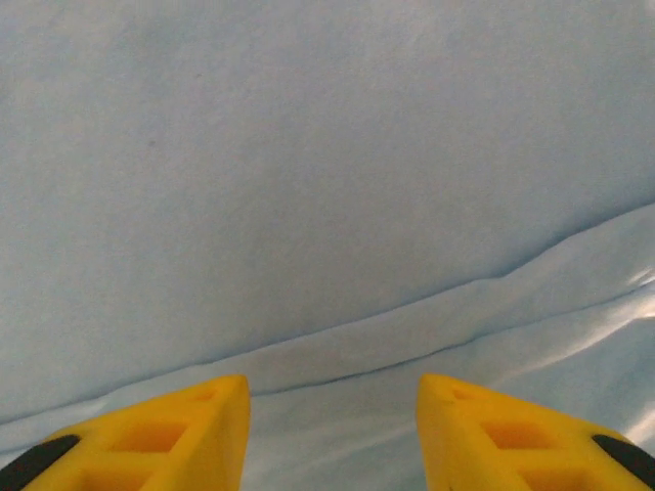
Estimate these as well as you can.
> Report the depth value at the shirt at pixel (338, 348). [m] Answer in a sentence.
The shirt at pixel (338, 348) appears at a camera distance of 0.112 m.
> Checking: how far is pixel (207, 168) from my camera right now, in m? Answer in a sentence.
In this image, the depth of pixel (207, 168) is roughly 0.106 m.
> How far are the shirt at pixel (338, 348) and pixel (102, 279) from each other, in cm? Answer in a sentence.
Measured point to point, the shirt at pixel (338, 348) and pixel (102, 279) are 6.8 cm apart.
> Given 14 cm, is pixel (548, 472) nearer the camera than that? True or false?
true
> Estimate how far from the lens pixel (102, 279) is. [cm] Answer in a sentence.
From the viewpoint of this photo, pixel (102, 279) is 11.1 cm away.
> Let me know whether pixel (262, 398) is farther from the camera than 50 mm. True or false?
true
